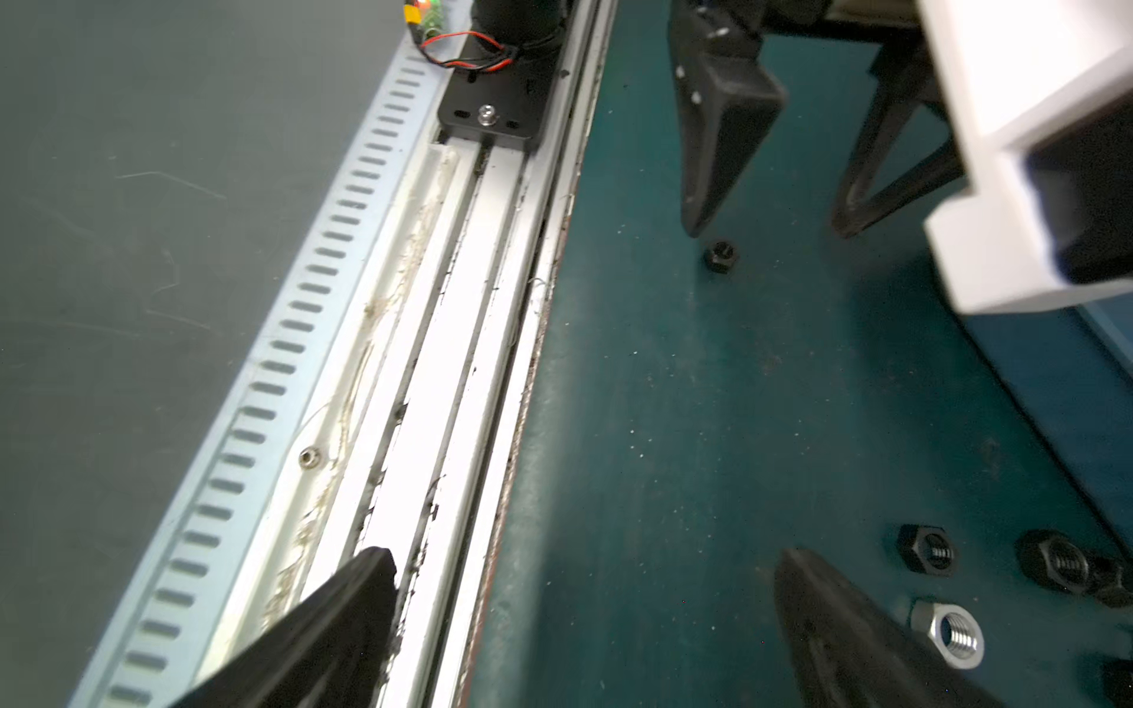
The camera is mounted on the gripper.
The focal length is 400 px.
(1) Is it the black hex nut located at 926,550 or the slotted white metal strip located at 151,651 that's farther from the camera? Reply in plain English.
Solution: The black hex nut is more distant.
